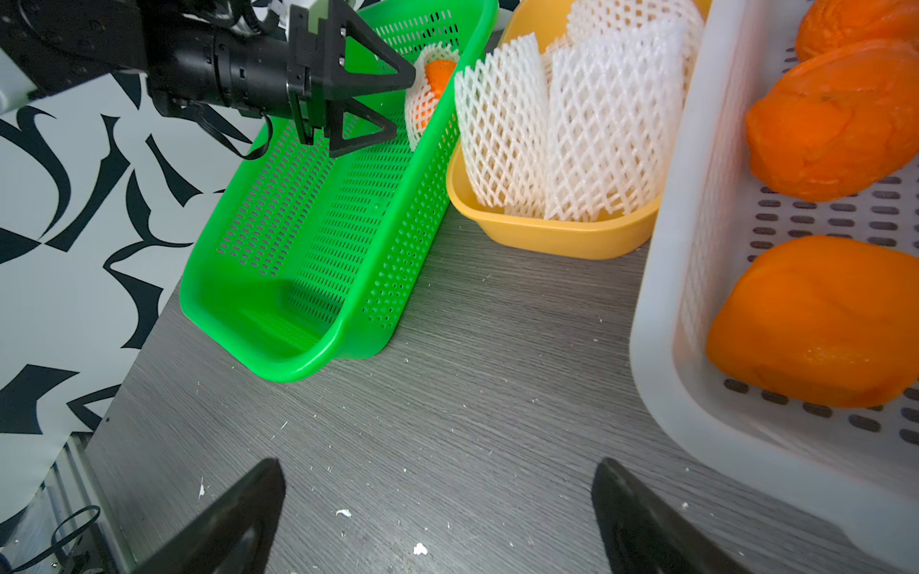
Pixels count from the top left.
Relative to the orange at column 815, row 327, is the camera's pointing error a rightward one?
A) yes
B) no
B
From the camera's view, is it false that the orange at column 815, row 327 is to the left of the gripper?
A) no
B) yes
B
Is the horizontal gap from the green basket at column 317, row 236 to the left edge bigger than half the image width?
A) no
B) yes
A
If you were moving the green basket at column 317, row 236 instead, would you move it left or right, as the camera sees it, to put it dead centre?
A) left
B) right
B
